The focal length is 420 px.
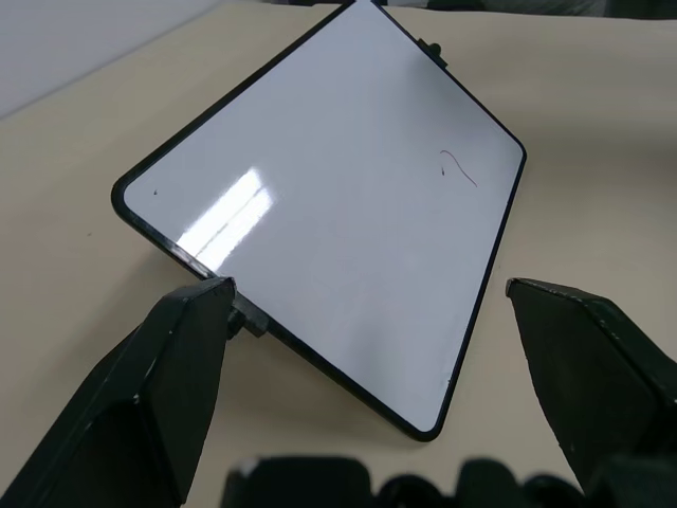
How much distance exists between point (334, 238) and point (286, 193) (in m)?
0.037

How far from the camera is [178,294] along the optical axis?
3.19 inches

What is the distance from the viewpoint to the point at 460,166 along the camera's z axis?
0.314 meters

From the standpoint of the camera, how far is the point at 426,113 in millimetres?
312

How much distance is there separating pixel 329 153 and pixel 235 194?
0.070 m

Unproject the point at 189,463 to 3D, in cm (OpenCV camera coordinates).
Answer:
(-2.6, 3.6, 7.1)

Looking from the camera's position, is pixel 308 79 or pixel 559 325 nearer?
pixel 559 325

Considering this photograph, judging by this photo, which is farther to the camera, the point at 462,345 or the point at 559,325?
the point at 462,345

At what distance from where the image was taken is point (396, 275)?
24.8 cm

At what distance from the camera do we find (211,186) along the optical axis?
0.651 feet

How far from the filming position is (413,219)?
270 millimetres

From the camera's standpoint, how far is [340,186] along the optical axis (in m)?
0.244

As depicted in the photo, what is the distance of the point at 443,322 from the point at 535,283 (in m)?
0.168

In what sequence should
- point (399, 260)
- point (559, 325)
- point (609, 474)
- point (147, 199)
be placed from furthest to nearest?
point (399, 260) > point (147, 199) > point (559, 325) > point (609, 474)

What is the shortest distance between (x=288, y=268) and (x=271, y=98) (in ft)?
0.328

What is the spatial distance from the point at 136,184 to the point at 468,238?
21.6 centimetres

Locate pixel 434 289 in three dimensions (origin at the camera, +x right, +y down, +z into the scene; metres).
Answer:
(0.061, 0.020, 0.261)

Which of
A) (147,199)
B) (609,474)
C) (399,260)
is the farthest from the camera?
(399,260)

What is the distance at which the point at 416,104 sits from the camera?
0.308 m

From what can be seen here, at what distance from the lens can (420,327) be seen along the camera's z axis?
246 millimetres

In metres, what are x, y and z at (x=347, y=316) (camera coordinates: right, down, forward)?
(0.005, 0.032, 0.220)

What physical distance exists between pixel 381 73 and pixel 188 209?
184 mm

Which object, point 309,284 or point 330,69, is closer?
point 309,284
